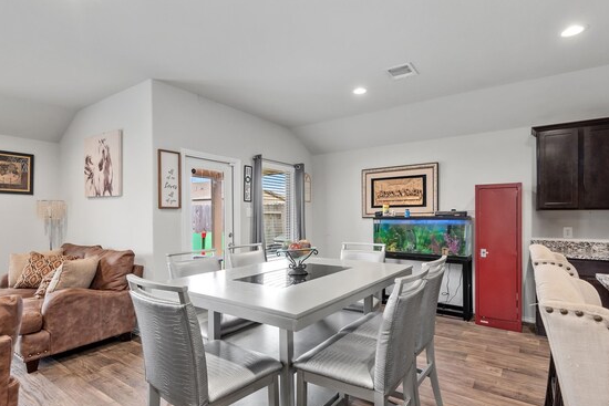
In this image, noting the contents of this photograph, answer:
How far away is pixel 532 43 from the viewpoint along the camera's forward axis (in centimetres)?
275

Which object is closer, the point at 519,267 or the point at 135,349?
the point at 135,349

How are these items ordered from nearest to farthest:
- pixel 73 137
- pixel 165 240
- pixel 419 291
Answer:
pixel 419 291
pixel 165 240
pixel 73 137

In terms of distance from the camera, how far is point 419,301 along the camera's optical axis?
154 centimetres

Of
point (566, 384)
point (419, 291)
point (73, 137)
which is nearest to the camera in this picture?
point (566, 384)

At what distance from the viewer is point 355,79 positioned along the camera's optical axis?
11.3 ft

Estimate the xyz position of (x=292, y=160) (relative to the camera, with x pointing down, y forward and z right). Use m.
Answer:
(-0.66, 5.34, -0.19)

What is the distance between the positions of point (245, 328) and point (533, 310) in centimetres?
343

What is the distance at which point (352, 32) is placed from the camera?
2.56m

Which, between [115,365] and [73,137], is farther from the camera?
[73,137]

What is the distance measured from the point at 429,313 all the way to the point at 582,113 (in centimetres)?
327

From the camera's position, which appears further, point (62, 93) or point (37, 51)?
point (62, 93)

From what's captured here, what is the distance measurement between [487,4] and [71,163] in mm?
4853

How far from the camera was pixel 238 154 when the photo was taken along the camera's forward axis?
4.37 metres

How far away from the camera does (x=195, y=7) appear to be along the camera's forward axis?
2.23 meters

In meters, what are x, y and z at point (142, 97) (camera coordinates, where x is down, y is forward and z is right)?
(-1.09, 3.47, -1.69)

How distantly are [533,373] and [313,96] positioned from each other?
133 inches

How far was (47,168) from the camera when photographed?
14.6 feet

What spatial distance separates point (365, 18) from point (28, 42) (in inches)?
103

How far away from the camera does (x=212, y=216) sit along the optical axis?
4.15 meters

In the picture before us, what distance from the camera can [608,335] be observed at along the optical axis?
79 cm

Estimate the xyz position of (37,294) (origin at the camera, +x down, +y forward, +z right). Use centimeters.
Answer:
(89, 312, -258)

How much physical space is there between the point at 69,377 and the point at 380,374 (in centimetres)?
253
